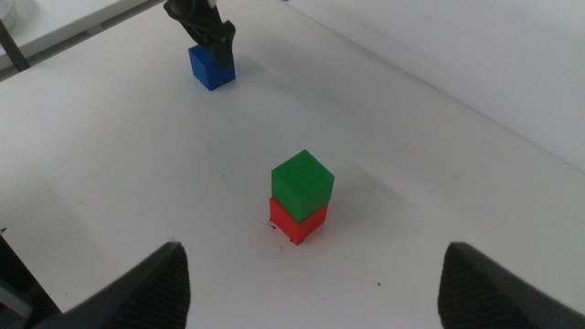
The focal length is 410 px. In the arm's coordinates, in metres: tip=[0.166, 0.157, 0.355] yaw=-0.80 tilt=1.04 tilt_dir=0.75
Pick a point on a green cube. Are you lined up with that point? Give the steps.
Green cube: at (303, 179)
Going straight down, the gripper lands: below the picture
Gap right in the picture: about 0.015 m
Gap up in the picture: about 0.212 m
Picture right, in the arm's axes = (cos(yaw), sin(yaw)) = (cos(-0.80), sin(-0.80)) = (0.697, -0.717)
Picture up, in the arm's axes = (-sin(yaw), cos(yaw)) = (0.717, 0.697)
Move = gap right * picture right + gap up * picture up = 0.015 * (0.697, -0.717) + 0.212 * (0.717, 0.697) = (0.162, 0.137) m
New position = tip + move = (0.166, 0.157) + (0.162, 0.137) = (0.328, 0.294) m
Length of the move = sqrt(0.162^2 + 0.137^2) = 0.212 m
Lined up (within 0.02 m)? 0.212 >= 0.02, so no
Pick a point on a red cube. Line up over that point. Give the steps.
Red cube: at (300, 224)
Going straight down, the gripper lands: below the picture
Gap right in the picture: about 0.016 m
Gap up in the picture: about 0.195 m
Picture right, in the arm's axes = (cos(yaw), sin(yaw)) = (cos(-0.80), sin(-0.80)) = (0.697, -0.717)
Picture up, in the arm's axes = (-sin(yaw), cos(yaw)) = (0.717, 0.697)
Move = gap right * picture right + gap up * picture up = 0.016 * (0.697, -0.717) + 0.195 * (0.717, 0.697) = (0.151, 0.124) m
New position = tip + move = (0.166, 0.157) + (0.151, 0.124) = (0.317, 0.281) m
Length of the move = sqrt(0.151^2 + 0.124^2) = 0.195 m
Lined up before moving (within 0.02 m)? 0.195 >= 0.02, so no
